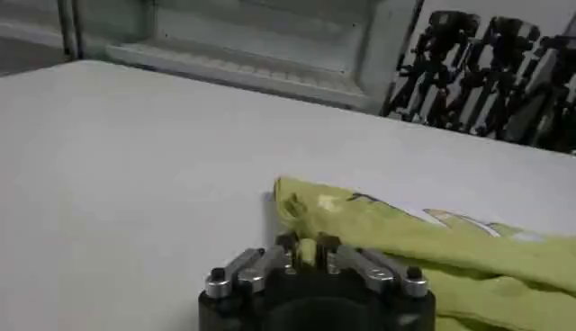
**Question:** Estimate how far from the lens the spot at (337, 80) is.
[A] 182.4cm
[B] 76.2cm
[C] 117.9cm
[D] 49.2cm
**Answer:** [C]

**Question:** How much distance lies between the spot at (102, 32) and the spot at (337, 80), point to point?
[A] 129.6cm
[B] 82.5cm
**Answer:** [B]

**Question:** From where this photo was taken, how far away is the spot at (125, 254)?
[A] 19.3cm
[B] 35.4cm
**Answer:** [A]

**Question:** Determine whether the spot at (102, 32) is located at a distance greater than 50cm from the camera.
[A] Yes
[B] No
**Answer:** [A]

